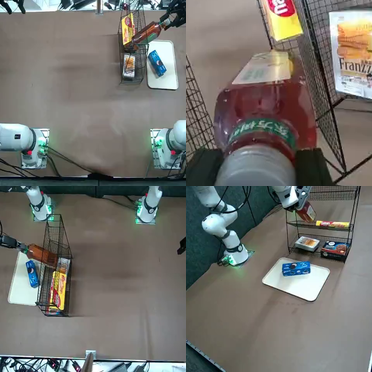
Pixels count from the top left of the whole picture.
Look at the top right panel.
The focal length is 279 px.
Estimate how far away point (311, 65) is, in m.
0.628
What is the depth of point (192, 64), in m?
1.061
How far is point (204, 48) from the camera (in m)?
0.951
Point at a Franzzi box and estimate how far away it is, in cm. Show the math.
Pixel: (360, 52)
Edge pixels: (359, 9), (361, 97)
Size in pixels = sqrt((361 - 359)**2 + (97 - 9)**2) = 88 px
True size ~ 16.1 cm
Distance from the camera = focal length * true size / size in pixels = 279 * 16.1 / 88 = 51.0 cm
